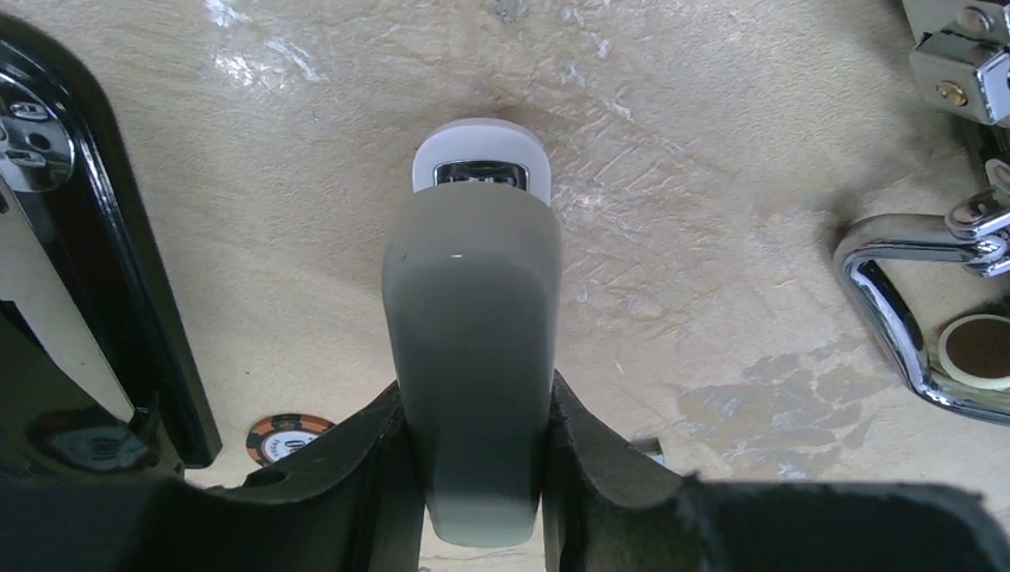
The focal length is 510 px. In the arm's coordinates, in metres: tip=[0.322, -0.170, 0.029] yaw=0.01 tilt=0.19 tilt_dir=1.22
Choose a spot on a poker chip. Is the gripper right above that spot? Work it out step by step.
Poker chip: at (282, 434)
Spot straight below the gripper: (485, 374)
Error right in the picture ~ -0.075 m
Error up in the picture ~ -0.049 m
Picture right, in the arm's axes = (cos(yaw), sin(yaw)) = (cos(0.01), sin(0.01)) = (1.000, 0.010)
Picture up, in the arm's axes = (-sin(yaw), cos(yaw)) = (-0.010, 1.000)
Move = error right * picture right + error up * picture up = -0.075 * (1.000, 0.010) + (-0.049) * (-0.010, 1.000) = (-0.075, -0.050) m
Goal = tip + move = (0.322, -0.170) + (-0.075, -0.050) = (0.247, -0.220) m
Length of the move = sqrt((-0.075)**2 + (-0.050)**2) = 0.090 m
Lined up (within 0.02 m)? 0.090 >= 0.02, so no
